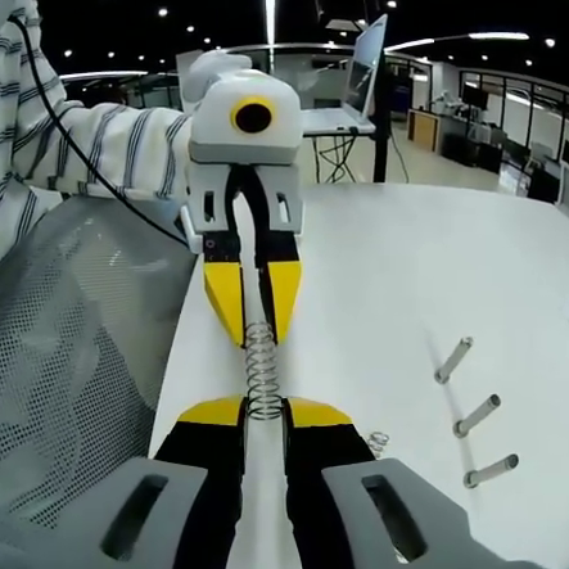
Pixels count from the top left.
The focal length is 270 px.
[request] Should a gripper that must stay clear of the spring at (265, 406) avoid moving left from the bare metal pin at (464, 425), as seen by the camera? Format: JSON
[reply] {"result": "yes"}
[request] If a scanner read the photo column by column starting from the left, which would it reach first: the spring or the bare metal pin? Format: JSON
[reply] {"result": "the spring"}
